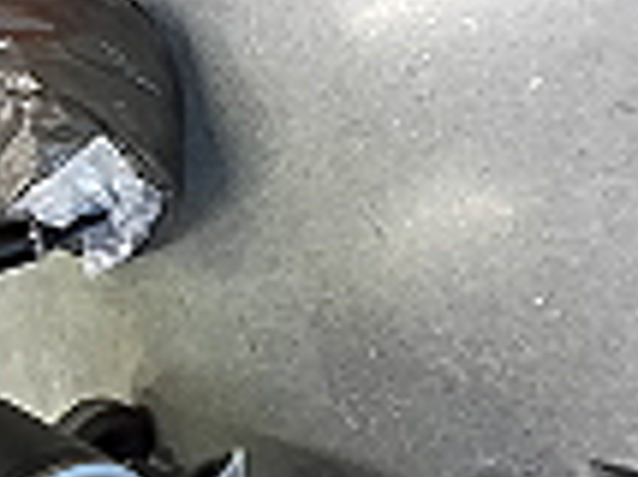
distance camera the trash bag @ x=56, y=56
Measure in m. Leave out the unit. 0.496
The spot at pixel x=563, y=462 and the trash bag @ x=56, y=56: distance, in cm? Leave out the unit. 55.3
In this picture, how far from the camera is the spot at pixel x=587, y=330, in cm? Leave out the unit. 39.2
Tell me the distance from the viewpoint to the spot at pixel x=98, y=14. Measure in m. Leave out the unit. 0.529
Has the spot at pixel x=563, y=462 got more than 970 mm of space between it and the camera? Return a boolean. False
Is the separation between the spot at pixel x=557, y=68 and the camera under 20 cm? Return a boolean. False
